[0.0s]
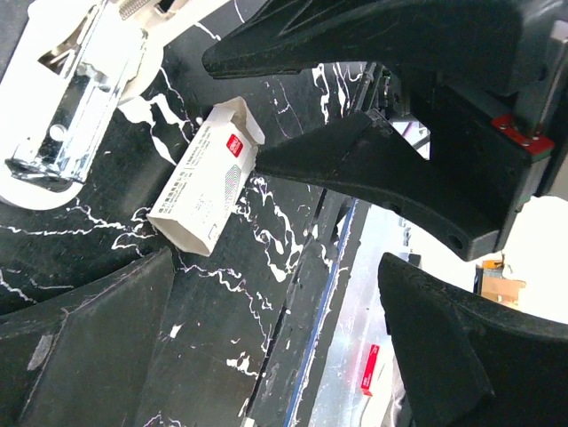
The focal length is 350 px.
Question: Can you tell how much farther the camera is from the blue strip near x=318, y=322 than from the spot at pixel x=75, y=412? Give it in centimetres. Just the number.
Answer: 24.0

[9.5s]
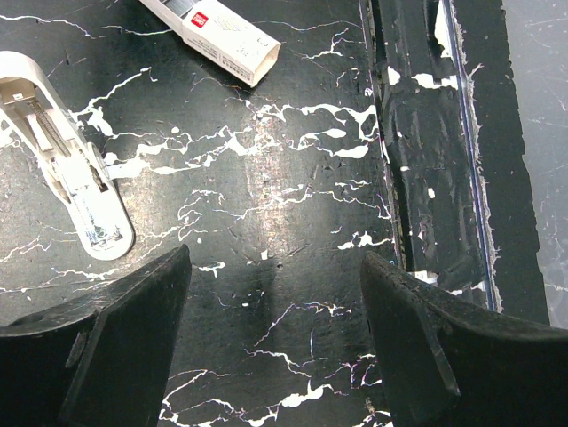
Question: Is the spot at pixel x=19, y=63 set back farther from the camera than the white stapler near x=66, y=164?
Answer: No

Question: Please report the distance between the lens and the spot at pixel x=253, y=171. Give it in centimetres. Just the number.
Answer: 23.3

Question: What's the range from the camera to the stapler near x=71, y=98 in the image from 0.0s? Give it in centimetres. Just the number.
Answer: 9.8

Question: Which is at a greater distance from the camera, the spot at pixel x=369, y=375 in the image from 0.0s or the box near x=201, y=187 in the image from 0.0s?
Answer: spot at pixel x=369, y=375 in the image from 0.0s

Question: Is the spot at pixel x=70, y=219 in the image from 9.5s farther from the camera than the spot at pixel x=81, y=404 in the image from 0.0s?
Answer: Yes

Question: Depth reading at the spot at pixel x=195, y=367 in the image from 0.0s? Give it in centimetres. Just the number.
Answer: 17.7

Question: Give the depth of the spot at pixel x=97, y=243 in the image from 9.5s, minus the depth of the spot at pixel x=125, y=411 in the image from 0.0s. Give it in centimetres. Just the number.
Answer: 9.3

